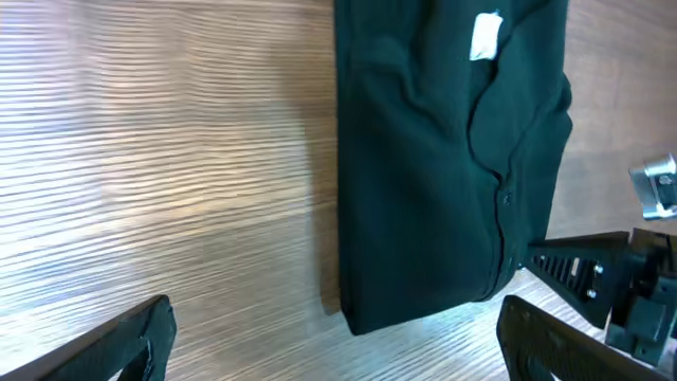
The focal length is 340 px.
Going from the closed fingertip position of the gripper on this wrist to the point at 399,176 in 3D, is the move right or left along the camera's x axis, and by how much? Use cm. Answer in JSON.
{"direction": "right", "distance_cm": 3.9}

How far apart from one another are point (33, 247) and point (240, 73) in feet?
0.366

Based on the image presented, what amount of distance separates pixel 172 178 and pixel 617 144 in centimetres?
46.5

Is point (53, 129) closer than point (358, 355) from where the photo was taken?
Yes

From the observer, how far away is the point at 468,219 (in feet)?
0.792

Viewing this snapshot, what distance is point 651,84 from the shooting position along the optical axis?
1.372 feet

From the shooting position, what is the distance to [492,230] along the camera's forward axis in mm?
271

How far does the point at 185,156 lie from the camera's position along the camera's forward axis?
0.158 m

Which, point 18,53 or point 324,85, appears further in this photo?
point 324,85

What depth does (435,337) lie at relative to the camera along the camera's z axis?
10.58 inches

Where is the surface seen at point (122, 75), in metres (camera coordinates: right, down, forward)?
(-0.090, -0.048, 0.141)

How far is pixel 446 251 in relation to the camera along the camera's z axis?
0.235 meters

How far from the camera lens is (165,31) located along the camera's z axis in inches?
5.76

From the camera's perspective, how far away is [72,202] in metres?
0.138

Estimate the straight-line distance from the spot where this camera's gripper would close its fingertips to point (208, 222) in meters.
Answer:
0.097

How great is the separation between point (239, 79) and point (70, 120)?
0.232ft

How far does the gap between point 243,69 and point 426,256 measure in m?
0.160

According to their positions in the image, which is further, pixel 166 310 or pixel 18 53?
pixel 18 53

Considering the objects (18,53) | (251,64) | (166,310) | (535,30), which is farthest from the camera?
(535,30)

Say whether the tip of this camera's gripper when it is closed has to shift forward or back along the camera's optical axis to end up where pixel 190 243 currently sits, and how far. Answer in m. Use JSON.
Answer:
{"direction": "forward", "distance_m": 0.069}

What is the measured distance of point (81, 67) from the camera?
0.133 metres

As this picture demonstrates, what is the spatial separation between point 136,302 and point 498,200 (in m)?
0.251

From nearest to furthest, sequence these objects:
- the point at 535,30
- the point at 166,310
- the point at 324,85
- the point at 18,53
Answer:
1. the point at 166,310
2. the point at 18,53
3. the point at 324,85
4. the point at 535,30

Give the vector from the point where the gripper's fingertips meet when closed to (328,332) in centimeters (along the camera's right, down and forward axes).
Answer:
(-0.6, 5.4, 11.9)

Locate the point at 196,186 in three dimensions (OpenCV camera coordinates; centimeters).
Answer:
(-6.8, -0.2, 16.2)

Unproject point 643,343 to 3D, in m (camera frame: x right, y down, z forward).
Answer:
(0.194, 0.097, 0.217)

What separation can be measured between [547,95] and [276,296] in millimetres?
263
